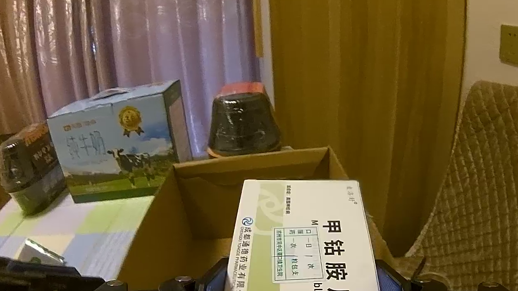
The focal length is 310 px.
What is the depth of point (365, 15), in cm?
59.9
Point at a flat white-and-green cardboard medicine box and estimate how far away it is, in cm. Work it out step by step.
Location: (303, 261)
Opposite edges: (228, 265), (376, 269)
Size in the image = √((376 - 228)² + (269 - 265)²) = 148 px
Real size ≈ 5.9 cm
Distance from the camera = focal length × real size / size in the image = 310 × 5.9 / 148 = 12.4 cm
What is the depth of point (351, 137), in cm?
74.6
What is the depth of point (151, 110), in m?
0.474
